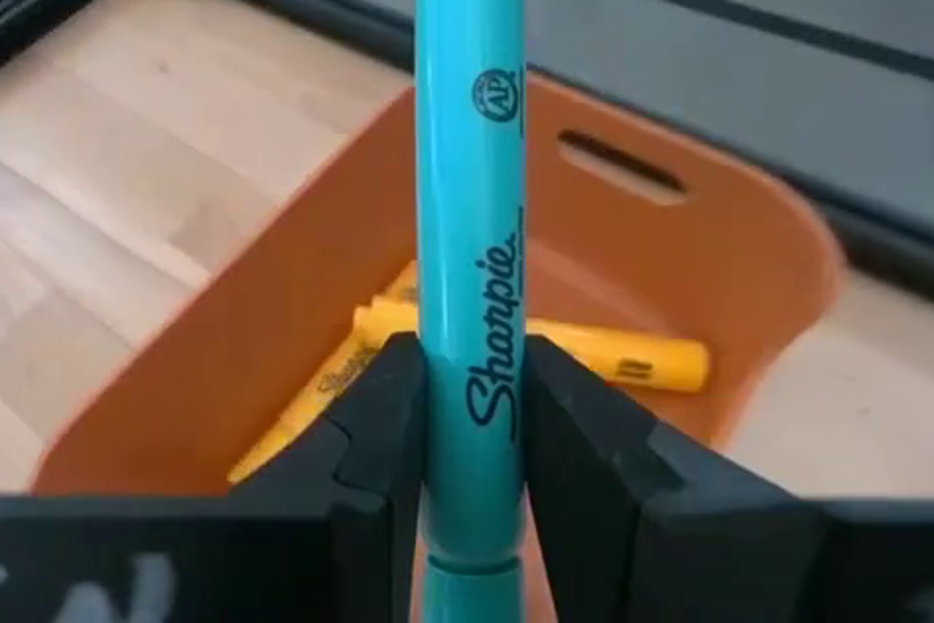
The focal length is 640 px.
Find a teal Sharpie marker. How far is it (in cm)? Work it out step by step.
Pixel: (471, 209)
Endpoints: (418, 285), (523, 285)
Apparent span = 523 - 418 = 105 px
Physical span ≈ 1.9 cm
Depth = focal length · physical span / apparent span = 640 · 1.9 / 105 = 11.6 cm
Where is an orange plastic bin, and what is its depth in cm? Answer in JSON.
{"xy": [712, 269], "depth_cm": 22.5}
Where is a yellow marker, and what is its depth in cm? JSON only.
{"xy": [611, 359], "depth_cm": 23.7}
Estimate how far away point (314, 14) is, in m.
0.354
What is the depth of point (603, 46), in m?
1.507
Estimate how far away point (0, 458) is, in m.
0.251
